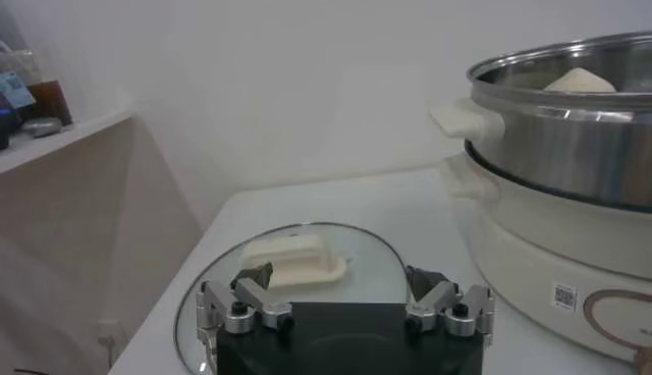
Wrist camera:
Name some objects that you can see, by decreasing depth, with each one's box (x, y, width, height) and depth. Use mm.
- white electric cooker: [110, 169, 524, 206], 524 mm
- glass pot lid: [174, 222, 236, 153], 418 mm
- white electric cooker: [441, 150, 211, 213], 249 mm
- stainless steel steamer pot: [431, 32, 221, 180], 213 mm

